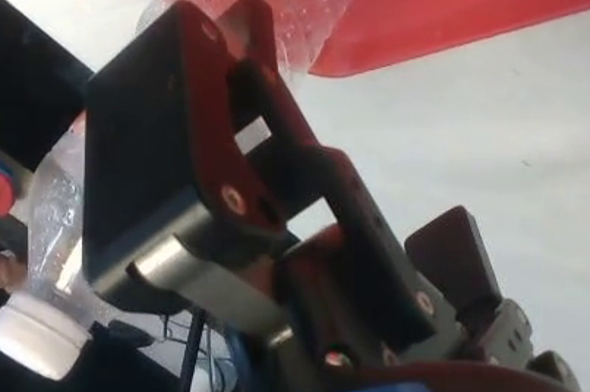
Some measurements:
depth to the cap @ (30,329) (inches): 11.8
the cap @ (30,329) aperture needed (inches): 1.2
